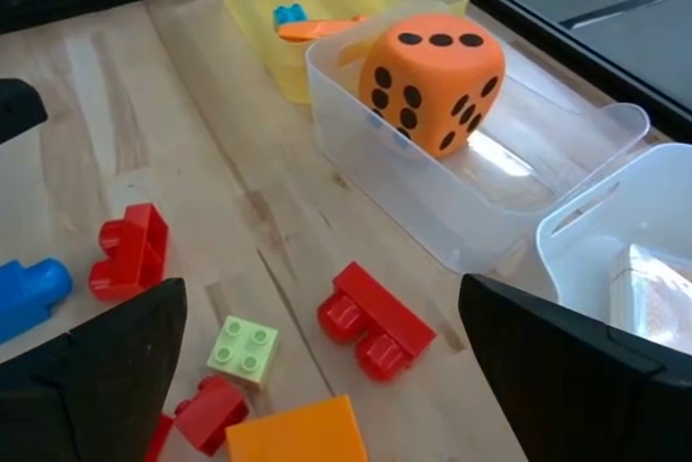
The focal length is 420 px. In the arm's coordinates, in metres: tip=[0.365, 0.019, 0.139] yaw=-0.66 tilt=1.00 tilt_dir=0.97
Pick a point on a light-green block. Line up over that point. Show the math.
Light-green block: at (242, 352)
Where the gripper would land: (334, 411)
Error right in the image: about -0.050 m
Error up in the image: about 0.033 m
Image right, in the arm's axes = (cos(yaw), sin(yaw)) = (cos(-0.66), sin(-0.66)) = (0.790, -0.613)
Image up, in the arm's axes = (-sin(yaw), cos(yaw)) = (0.613, 0.790)
Move = error right * image right + error up * image up = -0.050 * (0.790, -0.613) + 0.033 * (0.613, 0.790) = (-0.019, 0.057) m
Target = tip + move = (0.365, 0.019) + (-0.019, 0.057) = (0.346, 0.076) m
Distance to move = sqrt((-0.019)^2 + 0.057^2) = 0.060 m
Lined up before moving (within 0.02 m)? 0.060 >= 0.02, so no
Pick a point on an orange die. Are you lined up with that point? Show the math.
Orange die: at (431, 77)
Where the gripper would land: (334, 411)
Error right in the image: about 0.074 m
Error up in the image: about 0.194 m
Image right, in the arm's axes = (cos(yaw), sin(yaw)) = (cos(-0.66), sin(-0.66)) = (0.790, -0.613)
Image up, in the arm's axes = (-sin(yaw), cos(yaw)) = (0.613, 0.790)
Move = error right * image right + error up * image up = 0.074 * (0.790, -0.613) + 0.194 * (0.613, 0.790) = (0.177, 0.108) m
Target = tip + move = (0.365, 0.019) + (0.177, 0.108) = (0.542, 0.127) m
Distance to move = sqrt(0.177^2 + 0.108^2) = 0.207 m
Lined up (within 0.02 m)? 0.207 >= 0.02, so no
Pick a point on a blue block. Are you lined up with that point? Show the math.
Blue block: at (4, 300)
Where the gripper would land: (334, 411)
Error right in the image: about -0.192 m
Error up in the image: about 0.060 m
Image right, in the arm's axes = (cos(yaw), sin(yaw)) = (cos(-0.66), sin(-0.66)) = (0.790, -0.613)
Image up, in the arm's axes = (-sin(yaw), cos(yaw)) = (0.613, 0.790)
Move = error right * image right + error up * image up = -0.192 * (0.790, -0.613) + 0.060 * (0.613, 0.790) = (-0.115, 0.165) m
Target = tip + move = (0.365, 0.019) + (-0.115, 0.165) = (0.250, 0.184) m
Distance to move = sqrt((-0.115)^2 + 0.165^2) = 0.201 m
Lined up (within 0.02 m)? 0.201 >= 0.02, so no
